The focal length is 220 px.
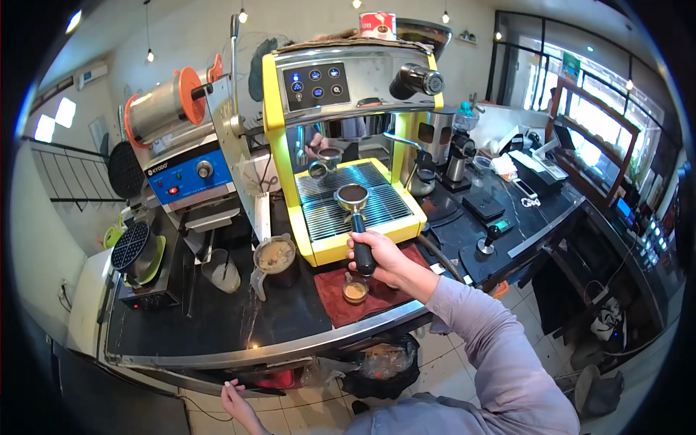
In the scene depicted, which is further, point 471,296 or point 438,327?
point 438,327

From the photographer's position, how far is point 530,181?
767mm

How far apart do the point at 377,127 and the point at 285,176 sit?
0.232 metres

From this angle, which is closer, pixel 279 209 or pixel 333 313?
pixel 333 313

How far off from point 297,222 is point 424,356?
120.5 cm

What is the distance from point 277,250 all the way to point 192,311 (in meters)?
0.302

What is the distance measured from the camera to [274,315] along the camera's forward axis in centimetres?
47.2

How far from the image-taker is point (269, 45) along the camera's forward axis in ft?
6.913

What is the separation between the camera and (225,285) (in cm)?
48.0

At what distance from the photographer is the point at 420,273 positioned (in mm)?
349

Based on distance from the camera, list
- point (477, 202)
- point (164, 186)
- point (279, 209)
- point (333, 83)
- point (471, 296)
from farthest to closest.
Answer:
point (279, 209), point (477, 202), point (164, 186), point (471, 296), point (333, 83)

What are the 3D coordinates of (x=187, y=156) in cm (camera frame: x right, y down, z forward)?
(-32.0, -12.0, 33.6)

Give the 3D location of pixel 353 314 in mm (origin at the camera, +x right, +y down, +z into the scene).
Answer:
(2, 218, 473)

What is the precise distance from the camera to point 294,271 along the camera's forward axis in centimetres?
55.4

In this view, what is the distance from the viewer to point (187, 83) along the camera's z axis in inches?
10.03

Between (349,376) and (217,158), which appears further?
(349,376)

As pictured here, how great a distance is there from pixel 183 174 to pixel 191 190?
4.2 centimetres

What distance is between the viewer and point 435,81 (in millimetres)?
266

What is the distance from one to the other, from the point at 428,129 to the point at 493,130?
61.5 cm

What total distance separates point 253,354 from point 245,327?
0.250 ft

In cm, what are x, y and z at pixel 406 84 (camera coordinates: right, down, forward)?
(8.8, -21.7, 30.9)

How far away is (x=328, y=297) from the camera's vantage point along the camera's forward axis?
0.503 m

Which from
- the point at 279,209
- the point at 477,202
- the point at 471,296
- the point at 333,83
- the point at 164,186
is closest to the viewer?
the point at 333,83
